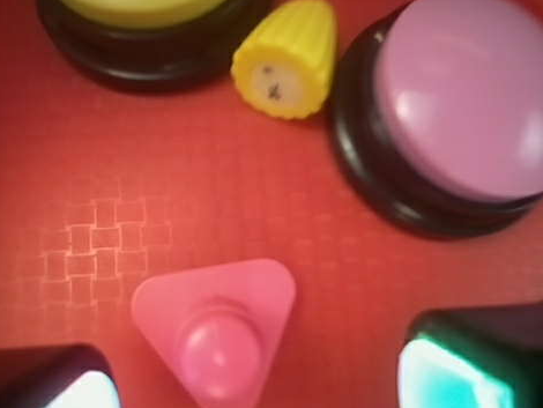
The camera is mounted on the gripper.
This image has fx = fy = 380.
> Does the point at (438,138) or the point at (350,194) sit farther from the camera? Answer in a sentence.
As for the point at (438,138) and the point at (350,194), the farther away is the point at (350,194).
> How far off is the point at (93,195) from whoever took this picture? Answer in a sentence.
The point at (93,195) sits 12.9 cm from the camera.
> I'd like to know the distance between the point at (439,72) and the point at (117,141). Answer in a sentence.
The point at (439,72) and the point at (117,141) are 10.8 cm apart.
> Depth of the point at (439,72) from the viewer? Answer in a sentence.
Relative to the camera, the point at (439,72) sits at a depth of 11.5 cm.
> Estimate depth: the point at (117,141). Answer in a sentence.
The camera sees the point at (117,141) at a depth of 13.4 cm.
